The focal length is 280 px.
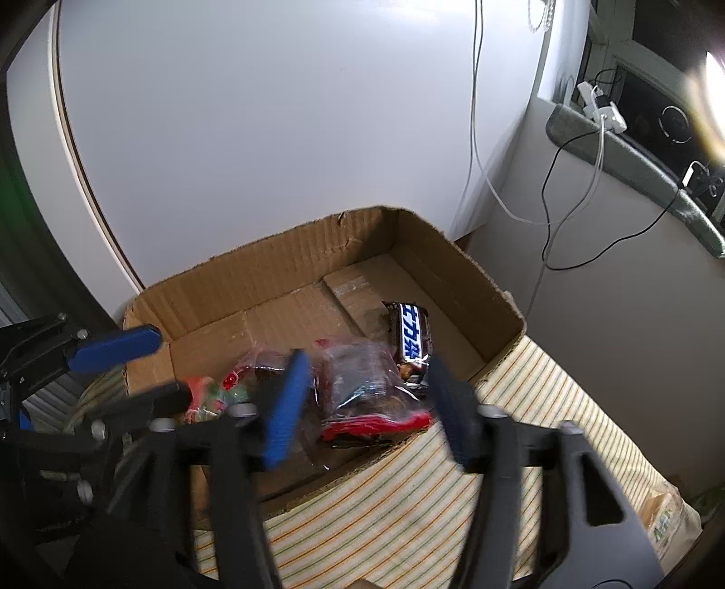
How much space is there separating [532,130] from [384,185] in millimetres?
352

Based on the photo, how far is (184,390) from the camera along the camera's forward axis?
0.308 feet

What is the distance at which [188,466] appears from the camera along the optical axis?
5.4 cm

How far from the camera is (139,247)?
16.2cm

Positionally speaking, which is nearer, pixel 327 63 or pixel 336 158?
pixel 327 63

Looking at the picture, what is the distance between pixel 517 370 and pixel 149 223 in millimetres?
326

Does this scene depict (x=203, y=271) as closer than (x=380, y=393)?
No

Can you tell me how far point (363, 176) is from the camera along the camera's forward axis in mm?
276

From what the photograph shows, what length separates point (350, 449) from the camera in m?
0.165

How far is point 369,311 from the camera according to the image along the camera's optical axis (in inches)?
9.50

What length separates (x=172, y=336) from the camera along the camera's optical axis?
7.87 inches

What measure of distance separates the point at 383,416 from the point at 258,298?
0.153 metres

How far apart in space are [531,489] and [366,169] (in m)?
0.332

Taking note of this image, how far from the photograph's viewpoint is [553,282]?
0.493 metres

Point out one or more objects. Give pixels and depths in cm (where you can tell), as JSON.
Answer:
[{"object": "pale packet", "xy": [666, 512]}, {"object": "striped cloth", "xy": [408, 508], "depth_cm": 14.3}]

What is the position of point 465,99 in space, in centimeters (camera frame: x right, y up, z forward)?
(12.9, 23.7, 28.0)

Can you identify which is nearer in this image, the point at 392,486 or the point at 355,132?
the point at 392,486

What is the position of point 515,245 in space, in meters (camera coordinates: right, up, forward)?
(0.329, 0.087, 0.540)
